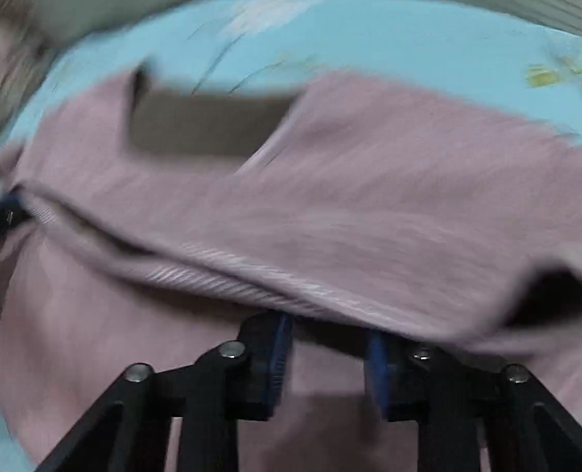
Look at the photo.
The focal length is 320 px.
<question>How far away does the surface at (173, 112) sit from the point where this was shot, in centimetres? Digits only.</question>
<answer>20.0</answer>
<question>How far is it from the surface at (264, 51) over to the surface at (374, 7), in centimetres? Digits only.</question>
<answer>9.1</answer>
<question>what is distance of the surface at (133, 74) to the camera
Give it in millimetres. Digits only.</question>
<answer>232</answer>
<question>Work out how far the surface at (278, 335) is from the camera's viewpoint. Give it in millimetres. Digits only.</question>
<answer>93</answer>
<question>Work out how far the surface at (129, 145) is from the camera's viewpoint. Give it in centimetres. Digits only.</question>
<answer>19.9</answer>
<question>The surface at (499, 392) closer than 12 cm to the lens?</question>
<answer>Yes</answer>
